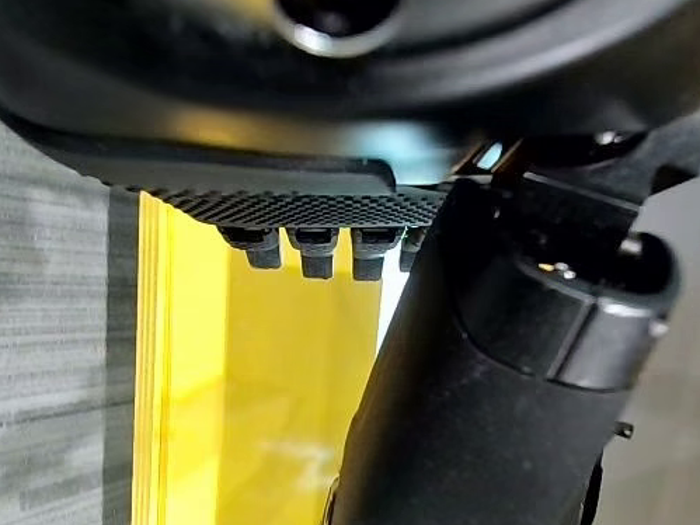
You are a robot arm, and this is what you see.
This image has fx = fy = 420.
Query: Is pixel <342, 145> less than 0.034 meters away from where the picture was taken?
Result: no
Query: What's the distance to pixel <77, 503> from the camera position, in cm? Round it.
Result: 60 centimeters
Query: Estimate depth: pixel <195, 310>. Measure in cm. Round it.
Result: 48 centimeters
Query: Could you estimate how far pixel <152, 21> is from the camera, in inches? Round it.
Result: 2 inches
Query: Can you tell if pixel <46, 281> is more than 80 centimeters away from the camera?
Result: no
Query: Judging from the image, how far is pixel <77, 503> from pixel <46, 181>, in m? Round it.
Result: 0.47 meters
